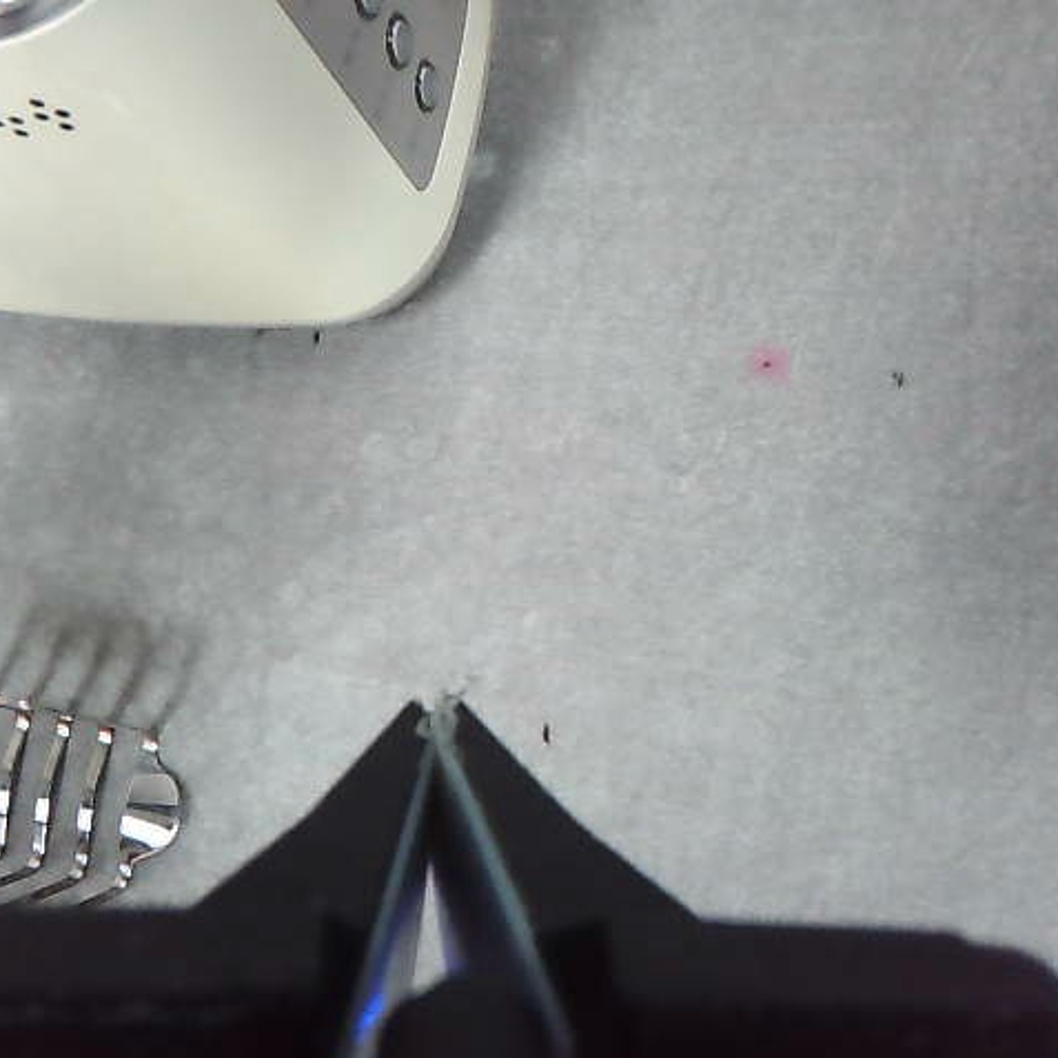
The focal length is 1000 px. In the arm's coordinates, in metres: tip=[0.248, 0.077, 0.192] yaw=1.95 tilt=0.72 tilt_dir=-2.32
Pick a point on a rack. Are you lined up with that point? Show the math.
Rack: pixel (60, 788)
Going straight down, the gripper lands at: (657, 767)
Offset right in the image ≈ -0.214 m
Offset up in the image ≈ -0.007 m
Image right, in the arm's axes = (cos(yaw), sin(yaw)) = (cos(1.95), sin(1.95)) = (-0.370, 0.929)
Image up, in the arm's axes = (-sin(yaw), cos(yaw)) = (-0.929, -0.370)
Move = offset right × image right + offset up × image up = -0.214 × (-0.370, 0.929) + (-0.007) × (-0.929, -0.370) = (0.086, -0.196) m
Target = tip + move = (0.248, 0.077) + (0.086, -0.196) = (0.334, -0.119) m
Distance to move = √(0.086² + (-0.196)²) = 0.214 m
Lined up (within 0.02 m)? 0.214 ≥ 0.02, so no
